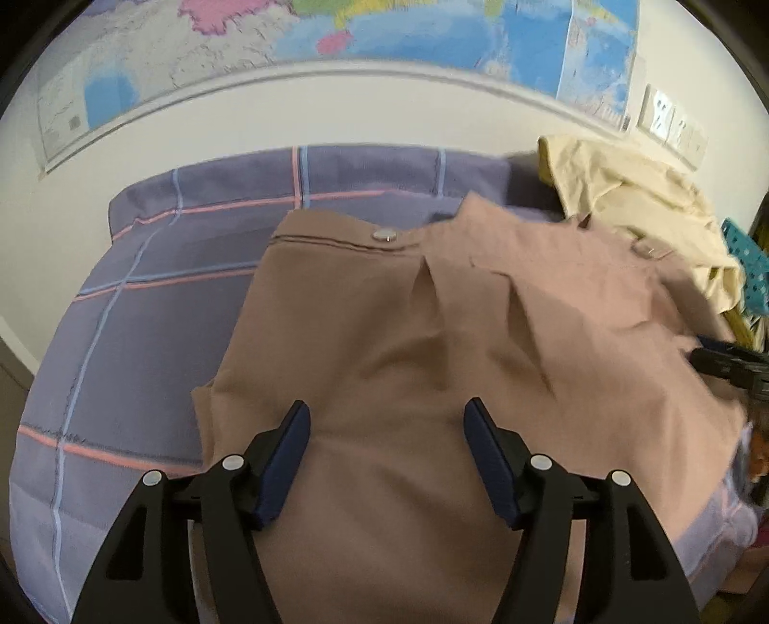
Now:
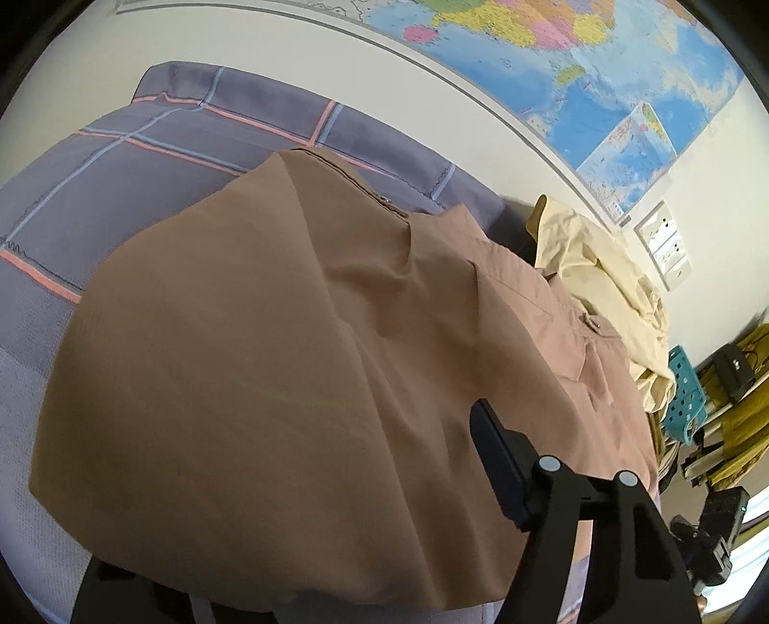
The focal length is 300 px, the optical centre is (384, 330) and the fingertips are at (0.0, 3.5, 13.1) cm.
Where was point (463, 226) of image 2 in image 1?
[481, 215]
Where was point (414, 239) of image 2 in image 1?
[436, 280]
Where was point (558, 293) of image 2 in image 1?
[601, 234]
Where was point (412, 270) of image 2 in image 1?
[445, 319]
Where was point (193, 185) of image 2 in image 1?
[213, 304]
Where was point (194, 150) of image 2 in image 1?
[193, 267]
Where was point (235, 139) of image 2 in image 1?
[225, 235]
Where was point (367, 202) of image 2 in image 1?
[373, 261]
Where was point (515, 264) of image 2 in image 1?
[547, 233]
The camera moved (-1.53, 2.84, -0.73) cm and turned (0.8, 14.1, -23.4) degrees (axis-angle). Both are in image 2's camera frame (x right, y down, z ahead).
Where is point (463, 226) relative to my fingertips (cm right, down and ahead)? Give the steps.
Match in image 1: (481, 215)
Lens distortion: too large to triangulate
Depth ≈ 21.6 cm
Right of the camera ≈ 6.0 cm
Down from the camera ≈ -8.1 cm
Offset = (right, down, depth) − fingertips = (6.0, -8.1, 21.6) − (0.0, 3.5, 13.1) = (6.0, -11.6, 8.5) cm
Between the fingers? no
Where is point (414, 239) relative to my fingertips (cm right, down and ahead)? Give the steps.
Match in image 1: (436, 280)
Lens distortion: small
With the camera's turn undone = (436, 280) rotated by (-0.8, -14.1, 23.4) degrees = (378, 295)
Shift in y = 295 − 239 = 56 px
Pixels from centre = 295 − 330 = -35 px
Depth = (focal length × move down − pixels from centre × move ahead) ÷ shift = (300 × 2.84 − (-35) × (-0.73)) ÷ 56 = (852 − 25.55) ÷ 56 = 826.45 ÷ 56 = 14.8 cm
Right of the camera ≈ 1.5 cm
Down from the camera ≈ -4.7 cm
Offset = (right, down, depth) − fingertips = (1.5, -4.7, 14.8) − (0.0, 3.5, 13.1) = (1.5, -8.2, 1.7) cm
Between the fingers? no
